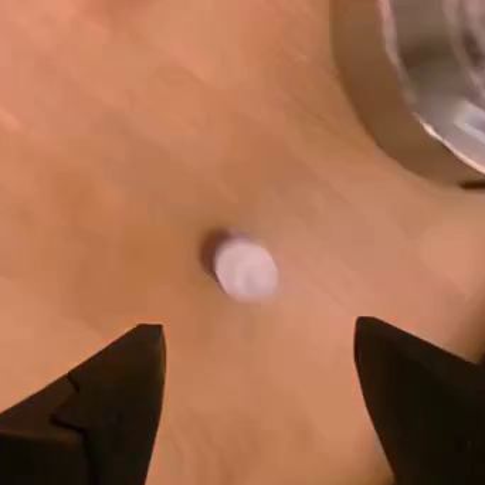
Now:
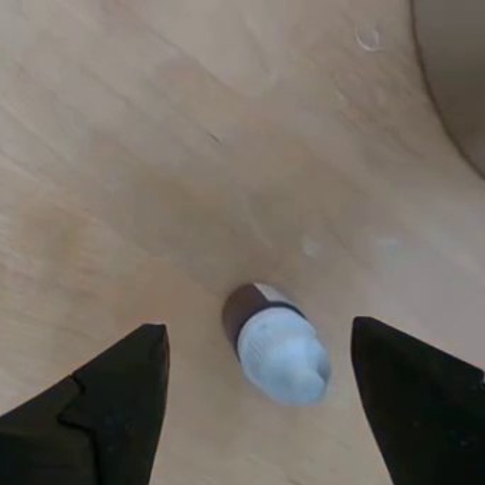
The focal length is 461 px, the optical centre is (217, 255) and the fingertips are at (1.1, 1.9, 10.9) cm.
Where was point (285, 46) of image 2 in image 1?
[242, 52]
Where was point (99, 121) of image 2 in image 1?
[109, 108]
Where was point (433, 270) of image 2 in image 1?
[351, 220]
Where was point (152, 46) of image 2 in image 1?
[147, 51]
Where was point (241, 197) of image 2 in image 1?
[213, 165]
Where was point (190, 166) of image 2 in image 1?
[176, 143]
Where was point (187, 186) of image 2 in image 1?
[174, 157]
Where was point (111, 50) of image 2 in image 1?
[117, 54]
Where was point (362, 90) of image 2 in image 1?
[298, 86]
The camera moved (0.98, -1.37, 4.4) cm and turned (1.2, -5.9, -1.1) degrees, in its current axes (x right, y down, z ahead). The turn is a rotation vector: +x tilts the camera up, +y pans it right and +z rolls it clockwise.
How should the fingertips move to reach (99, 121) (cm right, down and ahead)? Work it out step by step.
In image 1: (109, 108)
Lens distortion: small
With the camera's turn undone = (109, 108) rotated by (-1.2, 5.9, 1.1) degrees = (161, 120)
Parallax in x = 161 - 99 = 62 px
Pixels from centre = 161 - 217 = -56 px
Depth = (focal length × move right - pixels from centre × move ahead) / parallax = (461 × 0.98 - (-56) × 4.4) / 62 = (451.78 - (-246.4)) / 62 = 698.18 / 62 = 11.3 cm
Right of the camera = (x - centre x) × depth / focal length = (99 - 217) × 11.3 / 461 = -2.9 cm
Down from the camera = (y - centre y) × depth / focal length = (121 - 255) × 11.3 / 461 = -3.3 cm
From the fingertips = (right, down, depth) - fingertips = (-2.9, -3.3, 11.3) - (1.1, 1.9, 10.9) = (-4.0, -5.2, 0.4) cm
Between the fingers? no
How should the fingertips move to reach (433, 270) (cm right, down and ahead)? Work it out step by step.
In image 1: (351, 220)
Lens distortion: small
With the camera's turn undone = (351, 220) rotated by (-1.2, 5.9, 1.1) degrees = (405, 232)
Parallax in y = 232 - 270 = -38 px
Pixels from centre = 232 - 255 = -23 px
Depth = (focal length × move down - pixels from centre × move ahead) / parallax = (461 × (-1.37) - (-23) × 4.4) / (-38) = (-631.57 - (-101.2)) / (-38) = -530.37 / (-38) = 14.0 cm
Right of the camera = (x - centre x) × depth / focal length = (433 - 217) × 14.0 / 461 = 6.6 cm
Down from the camera = (y - centre y) × depth / focal length = (270 - 255) × 14.0 / 461 = 0.5 cm
From the fingertips = (right, down, depth) - fingertips = (6.6, 0.5, 14.0) - (1.1, 1.9, 10.9) = (5.5, -1.4, 3.1) cm
Between the fingers? no
